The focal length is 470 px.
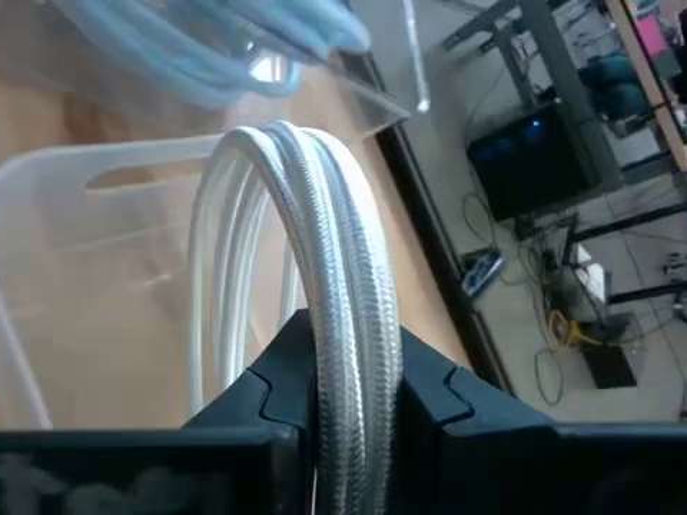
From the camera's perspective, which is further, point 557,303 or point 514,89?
point 514,89

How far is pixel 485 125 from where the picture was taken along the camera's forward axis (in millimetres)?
2950

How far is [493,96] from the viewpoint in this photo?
3.163 meters

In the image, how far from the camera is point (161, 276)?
220mm

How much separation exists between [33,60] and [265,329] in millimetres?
174

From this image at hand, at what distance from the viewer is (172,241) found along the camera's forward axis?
0.756 ft

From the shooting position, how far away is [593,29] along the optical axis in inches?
119.88

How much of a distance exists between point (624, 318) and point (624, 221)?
0.624 metres

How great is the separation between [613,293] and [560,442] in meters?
3.519

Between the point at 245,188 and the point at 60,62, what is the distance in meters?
0.146

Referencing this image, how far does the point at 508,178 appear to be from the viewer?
2.545 meters

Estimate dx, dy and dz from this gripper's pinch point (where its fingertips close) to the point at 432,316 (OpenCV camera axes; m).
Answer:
(0.070, 0.029, 0.270)

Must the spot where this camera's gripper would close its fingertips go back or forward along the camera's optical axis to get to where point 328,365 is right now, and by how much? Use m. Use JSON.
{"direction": "back", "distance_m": 0.034}

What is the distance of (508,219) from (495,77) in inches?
47.10

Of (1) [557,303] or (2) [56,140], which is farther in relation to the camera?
(1) [557,303]

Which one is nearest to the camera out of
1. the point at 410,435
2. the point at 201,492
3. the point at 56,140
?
the point at 201,492

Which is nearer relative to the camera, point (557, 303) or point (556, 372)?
point (556, 372)

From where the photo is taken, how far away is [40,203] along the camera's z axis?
0.620 ft

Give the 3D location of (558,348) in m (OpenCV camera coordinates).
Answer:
(1.207, 0.512, 2.736)

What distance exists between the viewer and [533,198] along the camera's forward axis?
2502 millimetres

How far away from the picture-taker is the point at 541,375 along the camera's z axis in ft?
8.110

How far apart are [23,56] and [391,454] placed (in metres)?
0.236

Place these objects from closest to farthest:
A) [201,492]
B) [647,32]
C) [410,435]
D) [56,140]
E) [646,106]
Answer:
[201,492]
[410,435]
[56,140]
[647,32]
[646,106]

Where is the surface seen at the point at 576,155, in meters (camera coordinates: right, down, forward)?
(1.123, -0.498, 2.355)

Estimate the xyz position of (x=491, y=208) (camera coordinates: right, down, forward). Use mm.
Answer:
(803, -271, 2628)

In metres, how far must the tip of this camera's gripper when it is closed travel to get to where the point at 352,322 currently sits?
0.031

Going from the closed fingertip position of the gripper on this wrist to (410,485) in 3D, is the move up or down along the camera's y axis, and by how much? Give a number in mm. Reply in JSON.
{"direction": "down", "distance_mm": 18}
